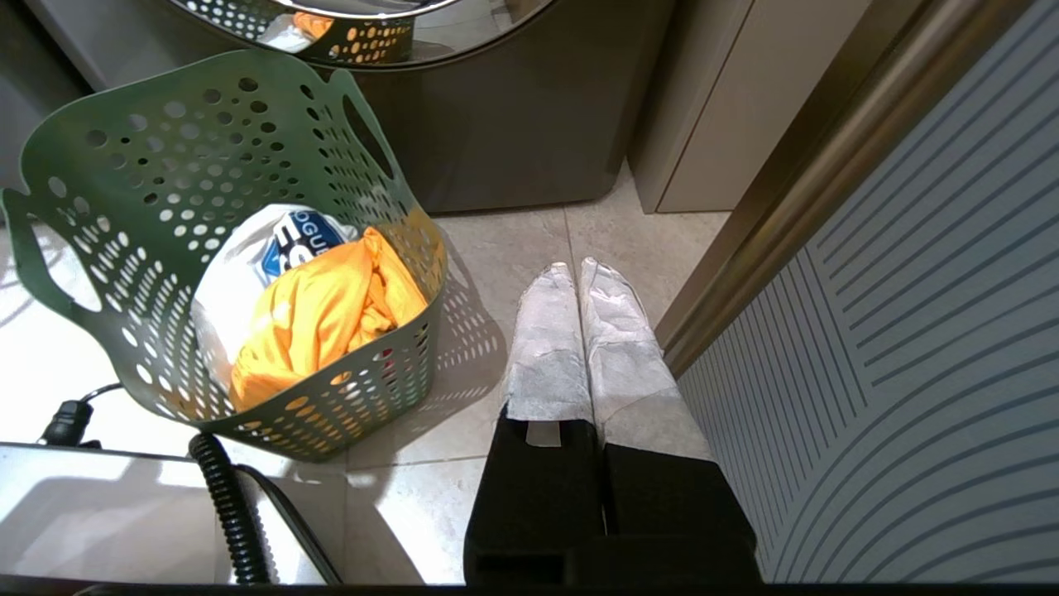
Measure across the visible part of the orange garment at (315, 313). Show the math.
Actual span ≈ 21.6 cm
Edge pixels: (236, 357), (404, 265)
Span in the image = √((404 - 236)² + (357 - 265)²) = 192 px
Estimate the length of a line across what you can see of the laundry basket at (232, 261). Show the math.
Actual span ≈ 44.6 cm
Edge pixels: (134, 84), (338, 450)
Span in the image = √((338 - 134)² + (450 - 84)²) = 419 px
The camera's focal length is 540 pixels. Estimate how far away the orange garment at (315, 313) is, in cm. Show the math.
Distance = focal length · actual span / span in the image = 540 · 21.6 / 192 = 60.8 cm
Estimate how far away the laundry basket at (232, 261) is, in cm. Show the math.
Distance = focal length · actual span / span in the image = 540 · 44.6 / 419 = 57.5 cm
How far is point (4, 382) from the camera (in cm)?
68.5
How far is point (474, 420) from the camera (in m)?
0.728
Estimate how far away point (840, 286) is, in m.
0.353
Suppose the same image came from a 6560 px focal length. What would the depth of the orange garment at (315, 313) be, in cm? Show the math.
Distance = focal length · actual span / span in the image = 6560 · 21.6 / 192 = 738.0 cm
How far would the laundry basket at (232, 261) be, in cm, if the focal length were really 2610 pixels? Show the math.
Distance = focal length · actual span / span in the image = 2610 · 44.6 / 419 = 277.8 cm
